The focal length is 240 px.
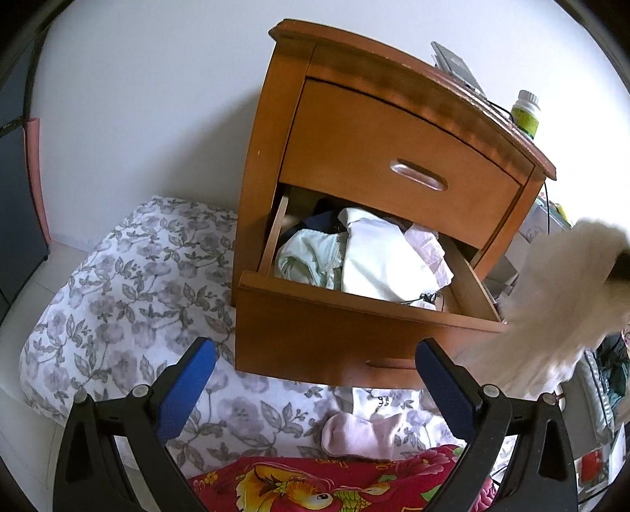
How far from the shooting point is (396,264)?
31.4 centimetres

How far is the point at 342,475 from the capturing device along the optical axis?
0.700ft

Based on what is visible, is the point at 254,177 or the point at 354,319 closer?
the point at 354,319

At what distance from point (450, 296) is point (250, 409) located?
406mm

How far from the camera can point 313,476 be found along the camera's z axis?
0.630 feet

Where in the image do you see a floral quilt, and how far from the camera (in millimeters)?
(129, 284), 411 millimeters

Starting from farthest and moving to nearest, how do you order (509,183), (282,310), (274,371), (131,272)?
(131,272) > (509,183) > (274,371) > (282,310)

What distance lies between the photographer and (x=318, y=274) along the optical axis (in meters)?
0.302

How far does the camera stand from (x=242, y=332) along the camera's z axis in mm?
202

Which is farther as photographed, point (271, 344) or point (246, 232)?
point (246, 232)

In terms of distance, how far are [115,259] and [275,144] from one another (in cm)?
48.5

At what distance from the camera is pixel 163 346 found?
345 millimetres

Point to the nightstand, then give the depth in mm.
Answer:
(354,97), 248 mm

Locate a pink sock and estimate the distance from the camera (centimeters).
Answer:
[358, 434], 29.2 centimeters

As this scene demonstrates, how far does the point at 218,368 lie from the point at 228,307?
0.445 ft

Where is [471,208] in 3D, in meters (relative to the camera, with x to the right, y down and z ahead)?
(0.253, -0.081, 0.330)

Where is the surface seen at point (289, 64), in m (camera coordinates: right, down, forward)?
(-0.029, -0.227, 0.220)

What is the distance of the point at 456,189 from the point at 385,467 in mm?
429

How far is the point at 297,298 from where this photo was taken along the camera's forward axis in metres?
0.175

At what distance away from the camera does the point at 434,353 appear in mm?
91
